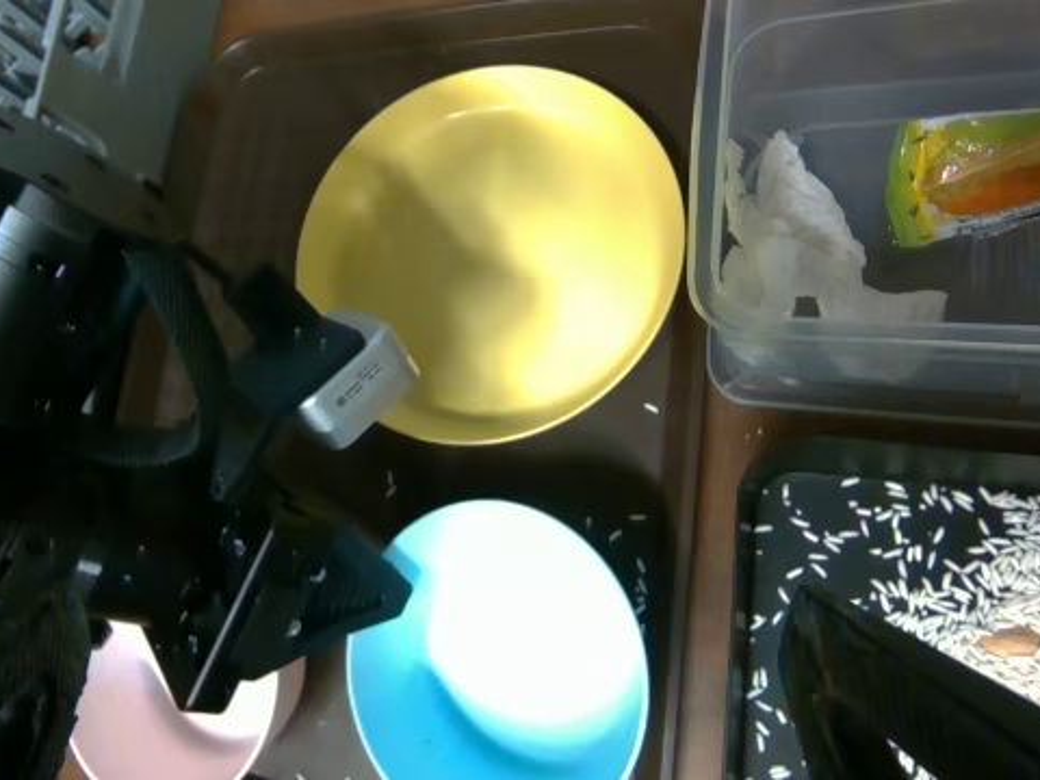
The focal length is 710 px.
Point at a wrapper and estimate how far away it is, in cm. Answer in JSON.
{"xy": [1008, 176], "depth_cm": 25.7}
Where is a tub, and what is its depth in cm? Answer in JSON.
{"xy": [952, 412], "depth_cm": 26.0}
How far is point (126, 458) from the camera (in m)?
0.203
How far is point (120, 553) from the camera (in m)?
0.196
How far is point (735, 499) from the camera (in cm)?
28.3
